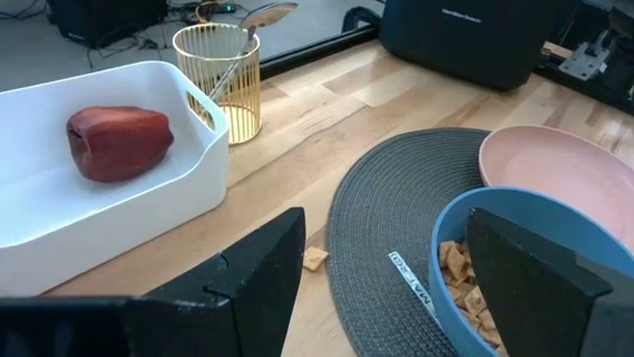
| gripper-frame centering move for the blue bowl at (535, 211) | right 13.5 cm / down 8.2 cm |
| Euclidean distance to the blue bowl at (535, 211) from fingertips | 22.6 cm |
